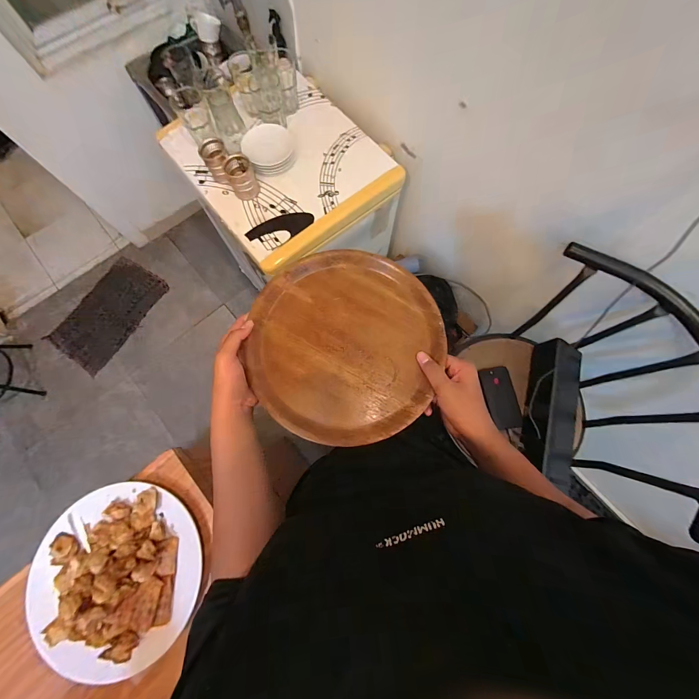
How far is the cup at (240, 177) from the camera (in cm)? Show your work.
Edge pixels: (233, 154), (250, 200)
Actual size across the view ~ 13.8 cm
Apparent size = sqrt((250 - 233)**2 + (200 - 154)**2) = 49 px
Focal length ~ 300 px
Distance from the camera = focal length * actual size / apparent size = 300 * 13.8 / 49 = 84.5 cm
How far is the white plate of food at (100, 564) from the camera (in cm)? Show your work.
Edge pixels: (114, 484), (114, 683)
Actual size across the view ~ 28.8 cm
Apparent size = 683 - 484 = 199 px
Distance from the camera = focal length * actual size / apparent size = 300 * 28.8 / 199 = 43.4 cm
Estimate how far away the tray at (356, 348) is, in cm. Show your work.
Edge pixels: (242, 348), (447, 348)
Actual size across the view ~ 30.9 cm
Apparent size = 447 - 242 = 205 px
Distance from the camera = focal length * actual size / apparent size = 300 * 30.9 / 205 = 45.2 cm
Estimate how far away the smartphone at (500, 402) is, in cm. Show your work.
Edge pixels: (492, 367), (510, 429)
Actual size across the view ~ 16.6 cm
Apparent size = sqrt((510 - 492)**2 + (429 - 367)**2) = 65 px
Distance from the camera = focal length * actual size / apparent size = 300 * 16.6 / 65 = 76.6 cm
